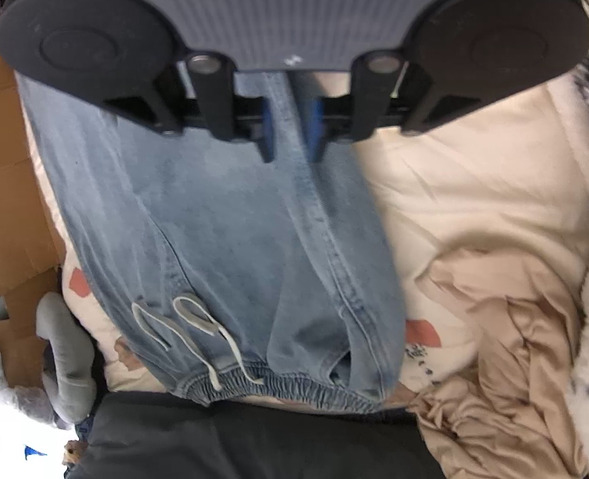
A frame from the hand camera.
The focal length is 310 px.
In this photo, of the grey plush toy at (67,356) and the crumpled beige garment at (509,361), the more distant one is the grey plush toy.
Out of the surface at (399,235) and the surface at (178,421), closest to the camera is the surface at (399,235).
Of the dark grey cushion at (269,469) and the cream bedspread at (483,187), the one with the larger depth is the dark grey cushion.
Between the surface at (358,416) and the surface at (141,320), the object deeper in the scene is the surface at (141,320).
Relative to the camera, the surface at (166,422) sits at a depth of 0.393 metres.
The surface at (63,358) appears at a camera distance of 0.419 metres.
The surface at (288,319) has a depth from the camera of 0.287 metres.
